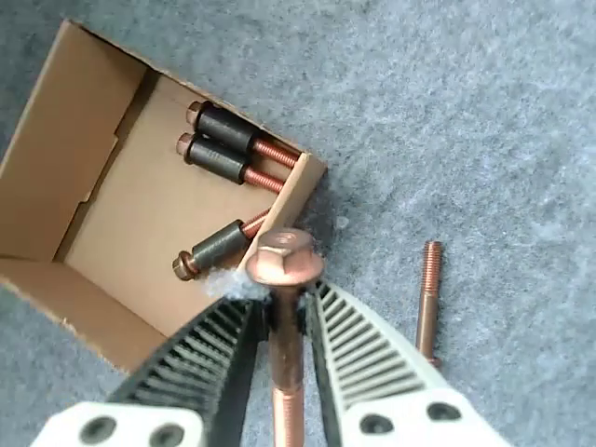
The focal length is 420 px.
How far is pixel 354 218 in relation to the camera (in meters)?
0.24

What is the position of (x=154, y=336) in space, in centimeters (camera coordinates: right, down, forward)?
(-9.1, 7.1, 26.7)

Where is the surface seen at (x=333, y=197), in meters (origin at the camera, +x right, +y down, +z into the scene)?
(0.021, -0.015, 0.247)

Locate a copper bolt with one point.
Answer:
(282, 266)

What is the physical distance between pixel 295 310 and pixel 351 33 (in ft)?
0.59

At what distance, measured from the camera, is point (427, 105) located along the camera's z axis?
0.23 metres

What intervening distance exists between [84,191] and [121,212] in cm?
2.7

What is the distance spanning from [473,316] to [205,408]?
190 mm

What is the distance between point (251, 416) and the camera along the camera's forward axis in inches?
10.39

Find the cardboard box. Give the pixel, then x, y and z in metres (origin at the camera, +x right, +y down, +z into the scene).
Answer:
(56,141), at (-0.141, -0.048, 0.246)

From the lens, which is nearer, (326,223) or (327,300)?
(327,300)

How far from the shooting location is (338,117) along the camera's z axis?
0.24m

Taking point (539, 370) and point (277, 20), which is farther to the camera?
point (277, 20)

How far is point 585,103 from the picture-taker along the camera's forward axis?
215mm

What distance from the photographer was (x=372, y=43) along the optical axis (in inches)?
9.32

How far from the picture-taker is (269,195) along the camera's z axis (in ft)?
0.83

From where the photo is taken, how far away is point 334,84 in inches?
9.57

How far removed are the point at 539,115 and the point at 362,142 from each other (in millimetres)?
92
